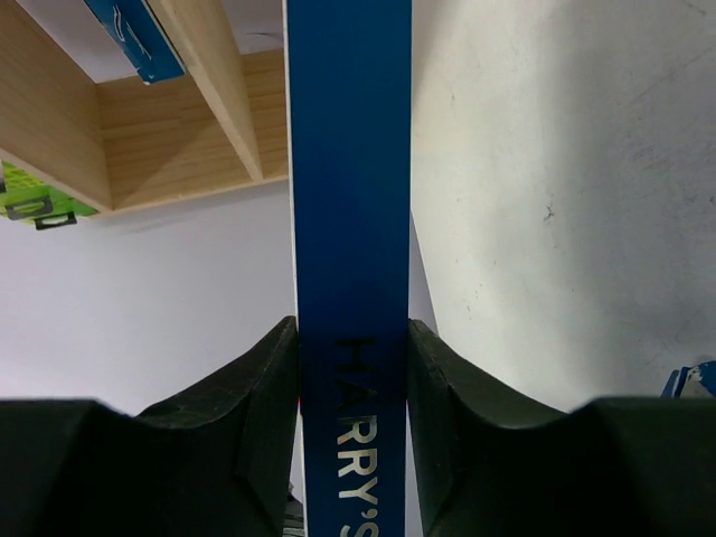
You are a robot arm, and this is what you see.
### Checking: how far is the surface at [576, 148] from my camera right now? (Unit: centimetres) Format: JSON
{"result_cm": 20.9}

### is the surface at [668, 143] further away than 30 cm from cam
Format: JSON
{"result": false}

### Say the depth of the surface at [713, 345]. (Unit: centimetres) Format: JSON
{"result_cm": 15.3}

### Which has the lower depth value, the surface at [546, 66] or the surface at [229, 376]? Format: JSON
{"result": "surface at [229, 376]"}

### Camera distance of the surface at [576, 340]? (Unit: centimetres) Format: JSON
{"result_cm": 24.8}

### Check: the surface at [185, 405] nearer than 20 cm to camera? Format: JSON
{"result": true}

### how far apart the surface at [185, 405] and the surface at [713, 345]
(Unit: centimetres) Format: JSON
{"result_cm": 17.3}

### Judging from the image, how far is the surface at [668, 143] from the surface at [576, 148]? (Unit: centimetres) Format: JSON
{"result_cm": 5.7}

